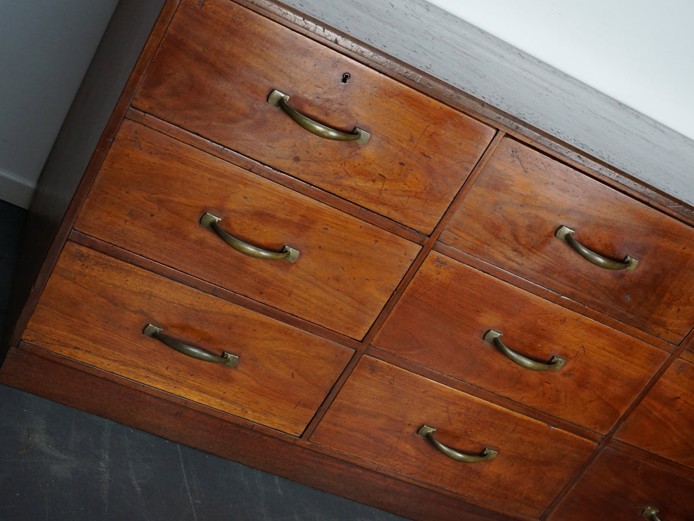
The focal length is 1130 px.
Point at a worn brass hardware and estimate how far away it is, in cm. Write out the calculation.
Location: (315, 125)
Edge pixels: (266, 98), (364, 143)
Apparent size = √((364 − 266)² + (143 − 98)²) = 108 px
True size ≈ 12.8 cm
Depth = focal length × true size / apparent size = 1130 × 12.8 / 108 = 133.9 cm
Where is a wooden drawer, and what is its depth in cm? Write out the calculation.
Location: (283, 60)
Edge pixels: (160, 44), (464, 178)
Apparent size = √((464 − 160)² + (178 − 44)²) = 332 px
True size ≈ 39.9 cm
Depth = focal length × true size / apparent size = 1130 × 39.9 / 332 = 135.8 cm
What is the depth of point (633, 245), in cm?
145.5
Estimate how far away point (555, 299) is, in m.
1.50
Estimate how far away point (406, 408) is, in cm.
157.0
